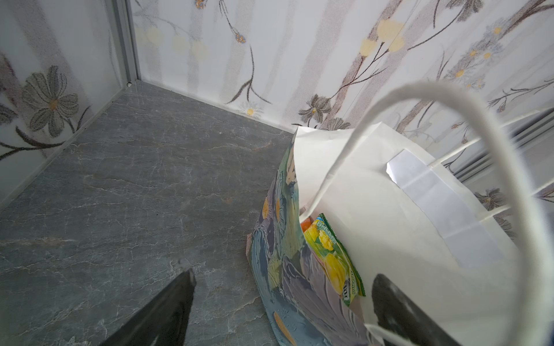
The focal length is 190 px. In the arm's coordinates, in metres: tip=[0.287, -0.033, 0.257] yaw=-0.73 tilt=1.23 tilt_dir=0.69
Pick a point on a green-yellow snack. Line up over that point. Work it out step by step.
Green-yellow snack: at (329, 251)
Going straight down, the gripper lands at: (211, 332)
Gap right in the image ≈ 0.143 m
Gap up in the image ≈ 0.088 m
Image right, in the arm's axes = (cos(yaw), sin(yaw)) = (cos(-0.73), sin(-0.73)) = (0.745, -0.667)
Image up, in the arm's axes = (-sin(yaw), cos(yaw)) = (0.667, 0.745)
Move = gap right * image right + gap up * image up = 0.143 * (0.745, -0.667) + 0.088 * (0.667, 0.745) = (0.165, -0.030) m
Goal = tip + move = (0.287, -0.033) + (0.165, -0.030) = (0.452, -0.063) m
Distance to move = sqrt(0.165^2 + (-0.030)^2) = 0.168 m
Lined up before moving (within 0.02 m)? 0.168 >= 0.02, so no
